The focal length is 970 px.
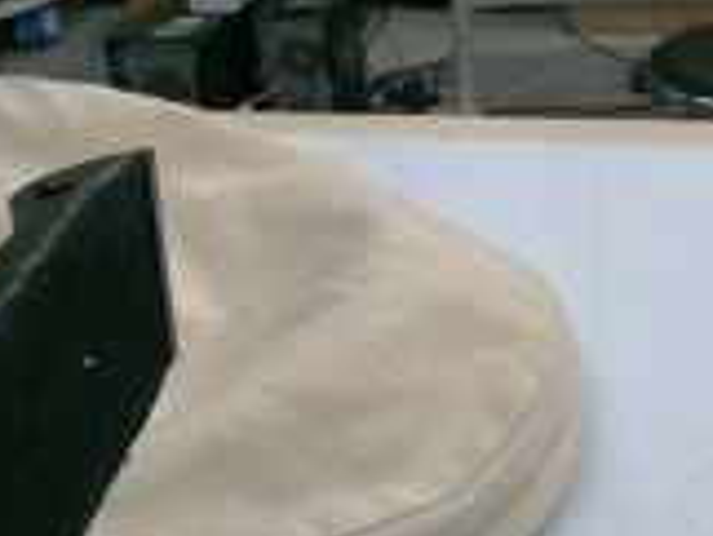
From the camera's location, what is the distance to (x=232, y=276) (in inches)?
11.54

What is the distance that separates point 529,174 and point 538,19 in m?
2.569

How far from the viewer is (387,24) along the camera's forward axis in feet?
9.407

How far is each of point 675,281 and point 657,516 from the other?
0.107 meters

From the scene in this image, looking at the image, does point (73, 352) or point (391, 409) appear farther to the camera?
point (391, 409)

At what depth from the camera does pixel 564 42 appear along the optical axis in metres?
2.616

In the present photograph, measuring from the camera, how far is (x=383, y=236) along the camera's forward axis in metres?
0.263

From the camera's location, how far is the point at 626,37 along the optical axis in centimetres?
259.6

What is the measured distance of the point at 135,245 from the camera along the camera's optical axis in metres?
0.096

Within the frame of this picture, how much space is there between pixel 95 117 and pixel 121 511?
6.03 inches

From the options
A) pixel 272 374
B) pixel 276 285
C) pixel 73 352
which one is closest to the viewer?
pixel 73 352

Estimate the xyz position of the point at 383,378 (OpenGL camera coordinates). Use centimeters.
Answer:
(0.7, -2.4, -22.2)

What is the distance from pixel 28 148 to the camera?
31.0 cm

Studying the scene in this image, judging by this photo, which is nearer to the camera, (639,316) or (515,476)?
(515,476)

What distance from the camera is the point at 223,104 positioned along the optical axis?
5.763ft

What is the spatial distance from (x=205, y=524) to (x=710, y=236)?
21.5 centimetres

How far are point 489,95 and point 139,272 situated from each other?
7.468ft

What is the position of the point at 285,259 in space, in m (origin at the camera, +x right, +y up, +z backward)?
(-0.020, 0.003, -0.286)

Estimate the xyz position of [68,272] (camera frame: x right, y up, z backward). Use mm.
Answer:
(-23, 0, -83)

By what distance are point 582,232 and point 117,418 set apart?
27.9cm

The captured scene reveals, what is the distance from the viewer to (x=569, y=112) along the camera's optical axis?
85.31 inches

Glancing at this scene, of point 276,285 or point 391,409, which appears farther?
point 276,285

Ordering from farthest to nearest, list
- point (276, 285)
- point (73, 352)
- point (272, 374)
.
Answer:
point (276, 285) → point (272, 374) → point (73, 352)
